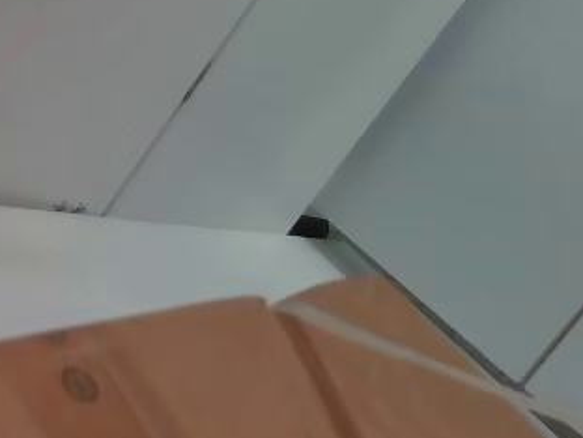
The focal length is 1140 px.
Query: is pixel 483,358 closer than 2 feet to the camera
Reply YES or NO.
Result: NO
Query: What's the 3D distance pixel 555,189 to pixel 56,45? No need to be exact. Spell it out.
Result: two feet
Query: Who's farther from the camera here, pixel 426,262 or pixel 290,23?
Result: pixel 426,262
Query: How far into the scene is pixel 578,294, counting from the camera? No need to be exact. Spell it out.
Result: four feet
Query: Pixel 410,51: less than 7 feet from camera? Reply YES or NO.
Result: YES
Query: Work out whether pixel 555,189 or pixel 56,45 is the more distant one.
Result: pixel 555,189
